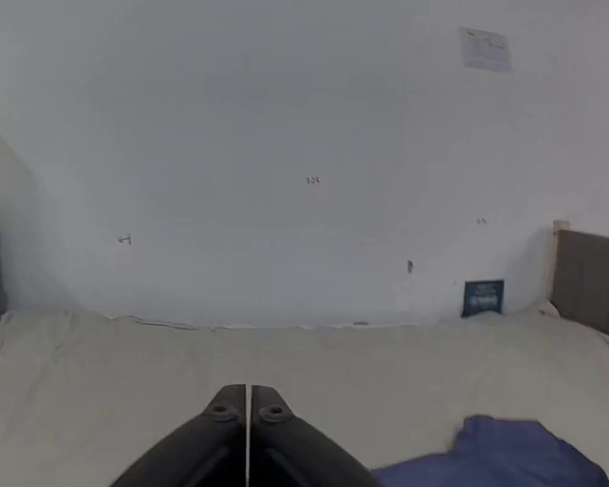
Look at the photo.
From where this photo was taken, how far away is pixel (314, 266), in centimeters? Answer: Around 113.8 cm.
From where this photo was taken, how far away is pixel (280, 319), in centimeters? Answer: Around 115.2 cm.
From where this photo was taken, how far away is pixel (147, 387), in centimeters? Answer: Around 64.3 cm.
